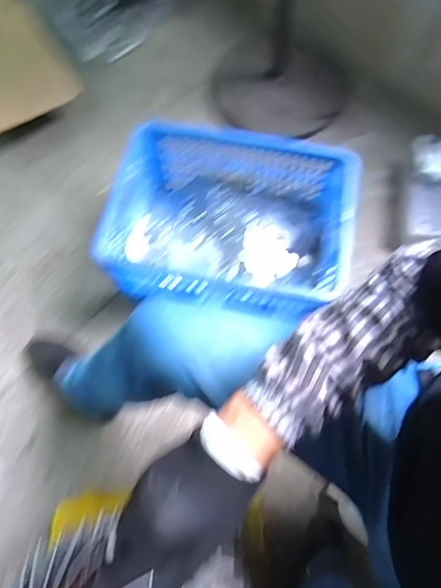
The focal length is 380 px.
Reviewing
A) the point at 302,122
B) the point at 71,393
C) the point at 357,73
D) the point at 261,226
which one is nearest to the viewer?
the point at 71,393

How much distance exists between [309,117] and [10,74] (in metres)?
0.828

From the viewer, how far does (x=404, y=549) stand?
1.214 feet

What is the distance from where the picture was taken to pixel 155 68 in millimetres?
1157

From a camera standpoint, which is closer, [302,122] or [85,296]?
[85,296]

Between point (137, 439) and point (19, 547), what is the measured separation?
32.7 cm

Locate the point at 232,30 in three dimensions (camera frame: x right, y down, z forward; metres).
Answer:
(0.034, -0.721, 1.028)

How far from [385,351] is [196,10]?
3.631 feet

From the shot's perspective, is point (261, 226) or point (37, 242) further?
point (37, 242)

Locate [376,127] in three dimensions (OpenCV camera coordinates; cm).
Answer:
(46.2, -49.4, 111.3)

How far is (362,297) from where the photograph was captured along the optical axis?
1.191 ft

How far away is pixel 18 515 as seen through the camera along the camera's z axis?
2.731 ft

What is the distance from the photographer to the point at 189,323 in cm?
48.5

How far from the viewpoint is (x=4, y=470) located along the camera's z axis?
84.8 cm

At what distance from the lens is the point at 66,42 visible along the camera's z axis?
1114 millimetres

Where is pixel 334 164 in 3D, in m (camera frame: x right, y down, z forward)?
(0.244, -0.278, 0.805)

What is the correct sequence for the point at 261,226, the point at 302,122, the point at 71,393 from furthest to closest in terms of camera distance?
the point at 302,122 > the point at 261,226 > the point at 71,393

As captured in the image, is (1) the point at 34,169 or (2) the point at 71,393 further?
(1) the point at 34,169

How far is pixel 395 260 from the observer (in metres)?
0.363

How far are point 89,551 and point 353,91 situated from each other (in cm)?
119.8

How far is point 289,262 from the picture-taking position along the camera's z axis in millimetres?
909

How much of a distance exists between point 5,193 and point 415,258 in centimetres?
102.0
